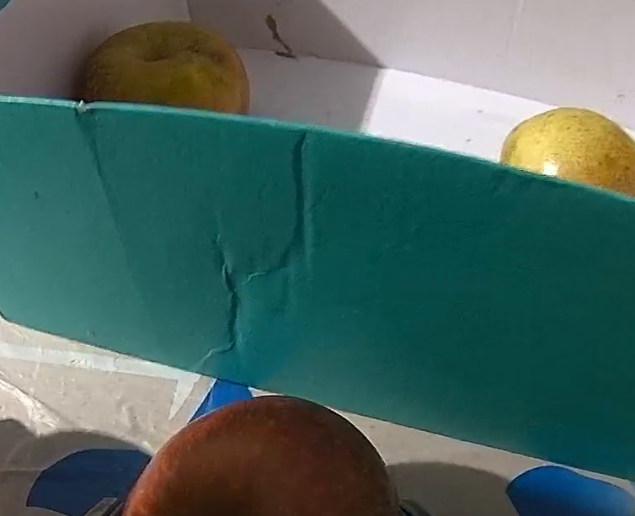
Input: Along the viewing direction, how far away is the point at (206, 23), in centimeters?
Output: 33.1 centimeters
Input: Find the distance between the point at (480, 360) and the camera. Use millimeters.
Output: 154 millimeters
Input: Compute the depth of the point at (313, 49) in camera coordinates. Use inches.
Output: 13.0 inches
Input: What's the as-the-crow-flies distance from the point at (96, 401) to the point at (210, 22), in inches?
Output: 8.8 inches
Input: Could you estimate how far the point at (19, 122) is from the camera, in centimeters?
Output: 13.1 centimeters
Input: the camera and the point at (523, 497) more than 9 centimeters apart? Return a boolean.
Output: true
